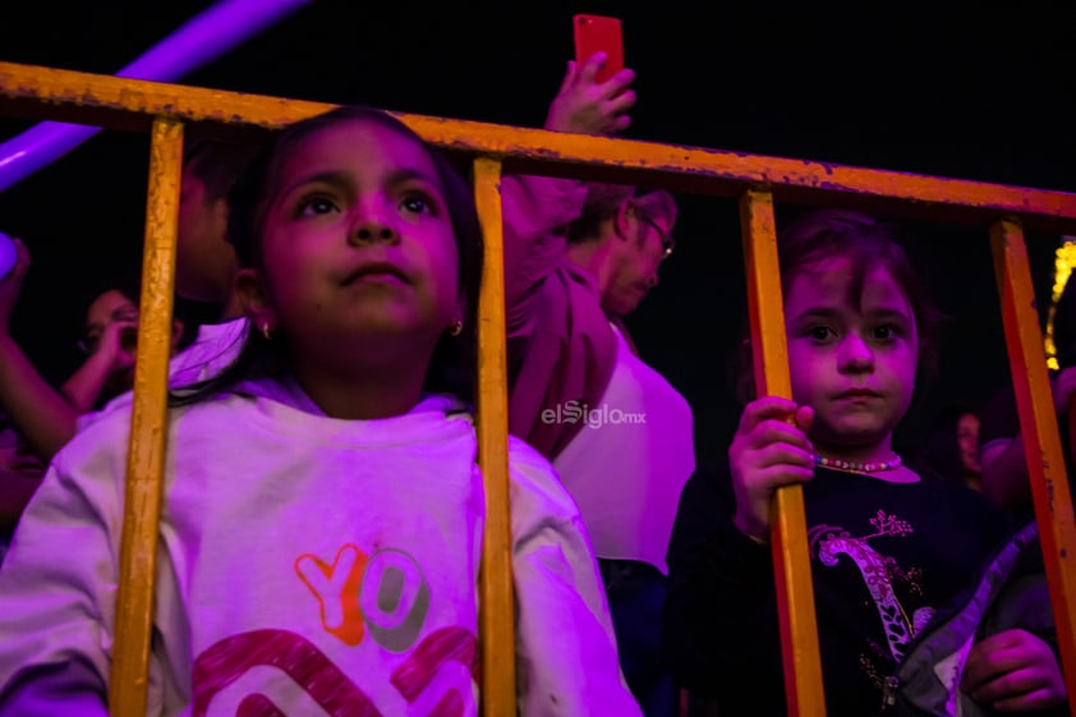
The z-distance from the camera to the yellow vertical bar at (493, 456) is five feet.
